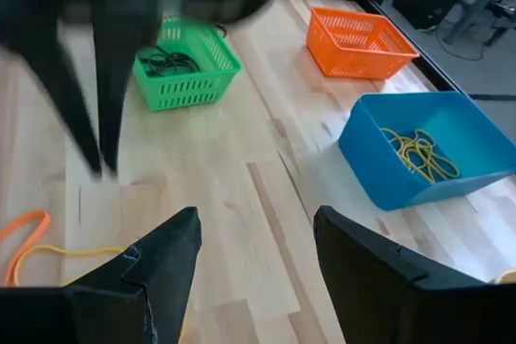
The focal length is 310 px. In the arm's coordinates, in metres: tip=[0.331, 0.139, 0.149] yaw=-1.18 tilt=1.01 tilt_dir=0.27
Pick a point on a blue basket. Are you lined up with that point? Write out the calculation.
Blue basket: pixel (440, 113)
Going straight down, the gripper lands at: (206, 319)
Error right in the image ~ 0.310 m
Error up in the image ~ 0.267 m
Image right, in the arm's axes = (cos(yaw), sin(yaw)) = (cos(-1.18), sin(-1.18)) = (0.381, -0.925)
Image up, in the arm's axes = (-sin(yaw), cos(yaw)) = (0.925, 0.381)
Move = error right * image right + error up * image up = 0.310 * (0.381, -0.925) + 0.267 * (0.925, 0.381) = (0.365, -0.185) m
Goal = tip + move = (0.331, 0.139) + (0.365, -0.185) = (0.696, -0.046) m
Distance to move = sqrt(0.365**2 + (-0.185)**2) = 0.409 m
Lined up (within 0.02 m)? 0.409 >= 0.02, so no
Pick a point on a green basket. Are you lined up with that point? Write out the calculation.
Green basket: pixel (182, 90)
Going straight down, the gripper lands at: (206, 319)
Error right in the image ~ -0.041 m
Error up in the image ~ 0.217 m
Image right, in the arm's axes = (cos(yaw), sin(yaw)) = (cos(-1.18), sin(-1.18)) = (0.381, -0.925)
Image up, in the arm's axes = (-sin(yaw), cos(yaw)) = (0.925, 0.381)
Move = error right * image right + error up * image up = -0.041 * (0.381, -0.925) + 0.217 * (0.925, 0.381) = (0.185, 0.121) m
Goal = tip + move = (0.331, 0.139) + (0.185, 0.121) = (0.516, 0.260) m
Distance to move = sqrt(0.185**2 + 0.121**2) = 0.221 m
Lined up (within 0.02 m)? 0.221 >= 0.02, so no
